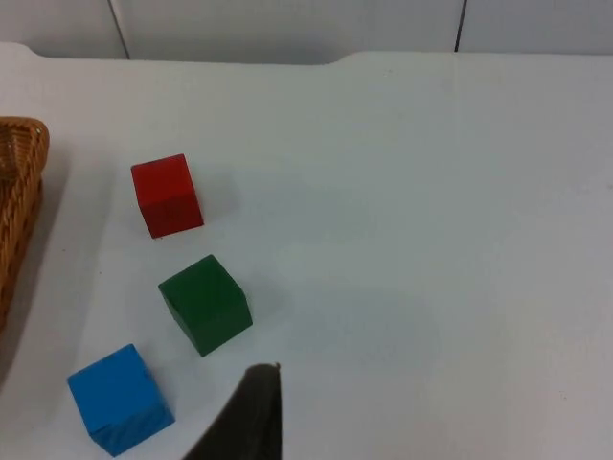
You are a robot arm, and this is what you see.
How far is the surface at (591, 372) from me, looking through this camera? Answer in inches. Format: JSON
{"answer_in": 17.4}

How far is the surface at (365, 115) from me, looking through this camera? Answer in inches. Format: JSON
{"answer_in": 24.5}

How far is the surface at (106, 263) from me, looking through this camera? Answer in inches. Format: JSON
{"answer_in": 20.6}

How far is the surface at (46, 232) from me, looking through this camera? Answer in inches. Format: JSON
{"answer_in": 21.5}

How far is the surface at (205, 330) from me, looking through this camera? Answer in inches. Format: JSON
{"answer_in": 17.2}

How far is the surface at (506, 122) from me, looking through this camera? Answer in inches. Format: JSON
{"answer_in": 23.9}

